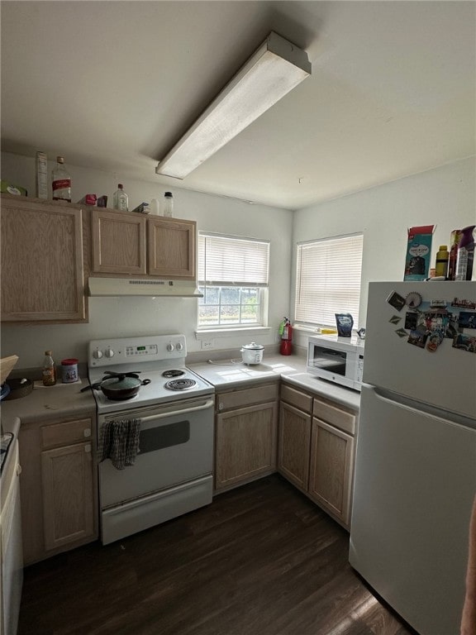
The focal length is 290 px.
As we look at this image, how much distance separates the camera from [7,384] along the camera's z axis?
1.79m

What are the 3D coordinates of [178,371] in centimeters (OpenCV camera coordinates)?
(-48, 44, 236)

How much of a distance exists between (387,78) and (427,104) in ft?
0.98

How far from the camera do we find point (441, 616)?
4.03 ft

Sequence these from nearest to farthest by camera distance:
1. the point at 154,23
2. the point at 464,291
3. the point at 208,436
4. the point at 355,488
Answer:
the point at 154,23, the point at 464,291, the point at 355,488, the point at 208,436

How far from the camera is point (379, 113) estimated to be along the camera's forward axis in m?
1.39

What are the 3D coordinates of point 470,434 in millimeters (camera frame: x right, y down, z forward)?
(903, 454, 1119)

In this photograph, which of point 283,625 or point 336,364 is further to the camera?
point 336,364

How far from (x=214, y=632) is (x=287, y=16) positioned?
8.14ft

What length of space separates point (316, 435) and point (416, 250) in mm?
1375

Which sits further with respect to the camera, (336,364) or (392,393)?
(336,364)

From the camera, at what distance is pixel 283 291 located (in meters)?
3.21

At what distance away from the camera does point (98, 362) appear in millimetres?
2146

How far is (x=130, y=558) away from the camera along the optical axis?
1710mm

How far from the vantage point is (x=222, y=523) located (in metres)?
1.98

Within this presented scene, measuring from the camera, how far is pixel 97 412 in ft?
5.52

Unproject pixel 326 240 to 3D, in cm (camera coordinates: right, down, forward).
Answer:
(85, -75, 279)

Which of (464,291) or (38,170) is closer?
(464,291)

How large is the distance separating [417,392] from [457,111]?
132cm

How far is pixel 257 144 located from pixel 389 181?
119cm

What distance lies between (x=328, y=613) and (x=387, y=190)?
8.84 ft

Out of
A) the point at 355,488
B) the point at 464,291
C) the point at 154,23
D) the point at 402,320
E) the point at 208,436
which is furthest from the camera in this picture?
the point at 208,436

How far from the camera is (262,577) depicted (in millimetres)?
1613
